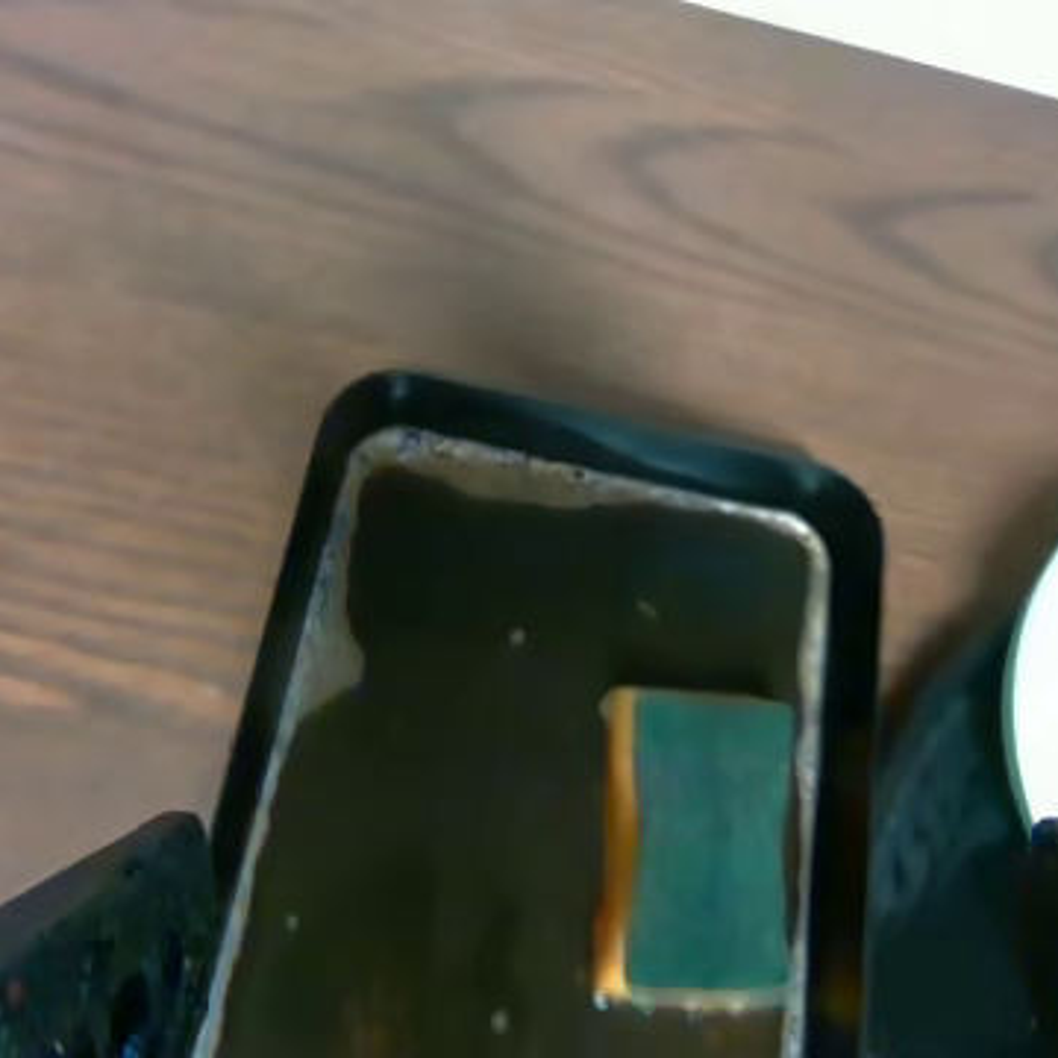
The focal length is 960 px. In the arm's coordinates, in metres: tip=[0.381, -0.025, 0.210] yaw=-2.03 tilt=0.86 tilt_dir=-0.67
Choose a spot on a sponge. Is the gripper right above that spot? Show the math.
Sponge: at (697, 912)
Spot straight below the gripper: (441, 893)
Offset right in the picture ≈ 0.072 m
Offset up in the picture ≈ -0.003 m
Picture right, in the arm's axes = (cos(yaw), sin(yaw)) = (cos(-2.03), sin(-2.03)) = (-0.443, -0.896)
Picture up, in the arm's axes = (-sin(yaw), cos(yaw)) = (0.896, -0.443)
Move = offset right × picture right + offset up × picture up = 0.072 × (-0.443, -0.896) + (-0.003) × (0.896, -0.443) = (-0.035, -0.063) m
Target = tip + move = (0.381, -0.025) + (-0.035, -0.063) = (0.346, -0.088) m
Distance to move = √((-0.035)² + (-0.063)²) = 0.072 m
Lined up (within 0.02 m)? 0.072 ≥ 0.02, so no
